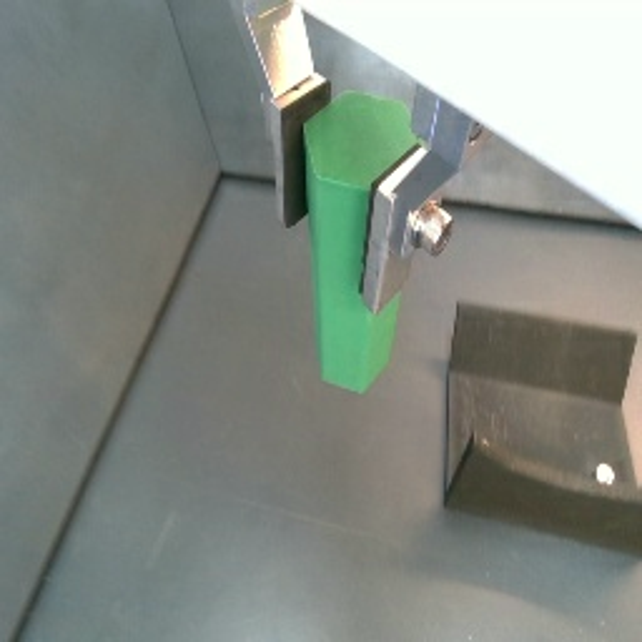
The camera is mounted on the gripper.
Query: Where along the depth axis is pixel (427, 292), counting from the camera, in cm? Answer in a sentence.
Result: I'd say 34.3cm.
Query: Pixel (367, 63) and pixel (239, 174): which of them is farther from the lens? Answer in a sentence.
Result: Pixel (239, 174) is more distant.
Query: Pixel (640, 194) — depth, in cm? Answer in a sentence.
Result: Its depth is about 5.9cm.
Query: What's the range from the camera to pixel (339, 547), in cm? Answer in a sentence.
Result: I'd say 25.3cm.
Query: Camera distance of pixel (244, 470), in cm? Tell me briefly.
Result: 28.1cm or so.
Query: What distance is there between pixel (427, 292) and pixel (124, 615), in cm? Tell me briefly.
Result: Approximately 28.7cm.
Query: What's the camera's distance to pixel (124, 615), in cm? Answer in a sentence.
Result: It's about 24.3cm away.
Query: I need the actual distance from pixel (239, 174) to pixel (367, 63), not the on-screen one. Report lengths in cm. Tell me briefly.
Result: About 15.8cm apart.
